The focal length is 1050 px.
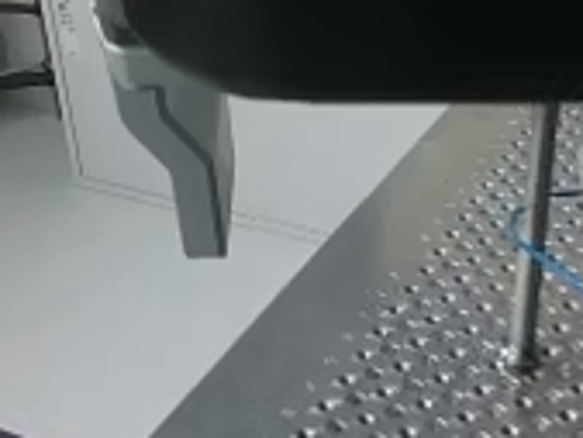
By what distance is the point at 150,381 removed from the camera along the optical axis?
4.995 ft

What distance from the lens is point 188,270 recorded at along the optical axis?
1746 mm

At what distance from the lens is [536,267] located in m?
0.464

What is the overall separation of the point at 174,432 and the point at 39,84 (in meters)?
1.799

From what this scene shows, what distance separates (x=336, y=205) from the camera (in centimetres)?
172.8

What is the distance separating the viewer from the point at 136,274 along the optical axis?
1.743 meters

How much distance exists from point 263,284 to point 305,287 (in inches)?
45.16

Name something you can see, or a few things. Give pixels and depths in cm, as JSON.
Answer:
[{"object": "thin upright post", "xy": [529, 253], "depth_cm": 45.7}]

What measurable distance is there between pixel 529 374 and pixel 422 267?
0.326 ft

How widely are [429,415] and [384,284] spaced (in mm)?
101

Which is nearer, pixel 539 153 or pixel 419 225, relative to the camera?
pixel 539 153

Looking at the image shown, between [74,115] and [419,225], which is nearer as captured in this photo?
[419,225]

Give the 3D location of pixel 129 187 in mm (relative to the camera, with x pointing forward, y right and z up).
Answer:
(1936, -297, 57)

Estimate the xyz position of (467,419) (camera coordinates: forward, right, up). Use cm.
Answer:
(46.8, 7.9, -8.9)

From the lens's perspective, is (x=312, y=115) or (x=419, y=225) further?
(x=312, y=115)

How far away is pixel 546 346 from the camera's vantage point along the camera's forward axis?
1.652 ft

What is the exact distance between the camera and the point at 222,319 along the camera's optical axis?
1629mm

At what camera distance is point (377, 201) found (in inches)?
24.63
